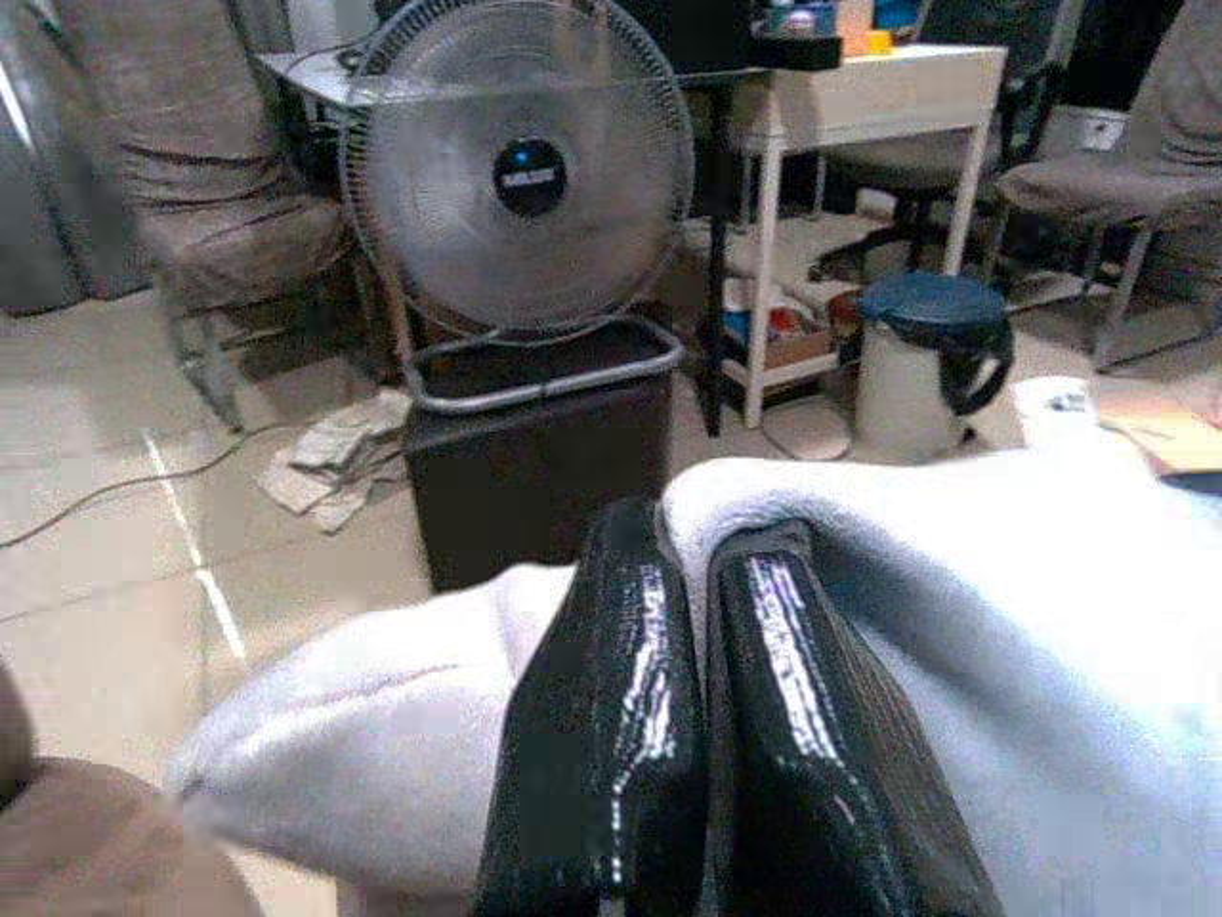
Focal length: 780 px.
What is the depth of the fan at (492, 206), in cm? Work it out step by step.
Actual size ≈ 43.4 cm
Edges: (348, 206), (688, 206)
Size in the image = 688 - 348 = 340 px
Distance = focal length * actual size / size in the image = 780 * 43.4 / 340 = 99.6 cm
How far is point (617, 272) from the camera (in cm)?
105.5
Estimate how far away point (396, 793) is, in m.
0.105
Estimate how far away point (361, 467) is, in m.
1.385
